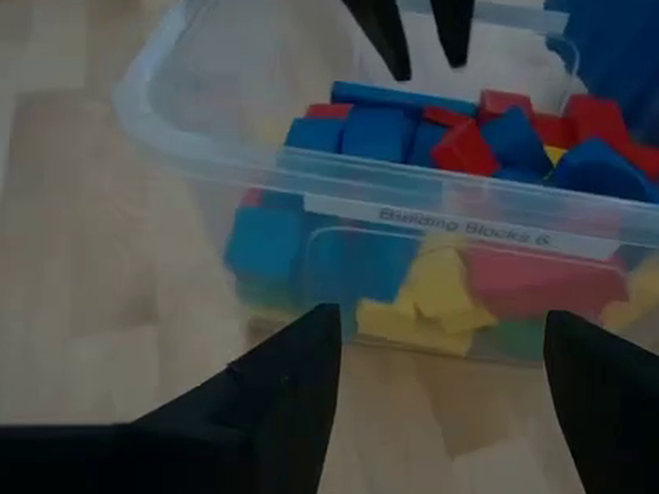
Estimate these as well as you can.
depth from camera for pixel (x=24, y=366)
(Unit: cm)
27.4 centimeters
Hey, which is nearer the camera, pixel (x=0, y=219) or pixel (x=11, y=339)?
pixel (x=11, y=339)
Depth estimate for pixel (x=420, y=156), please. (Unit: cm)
23.6 centimeters
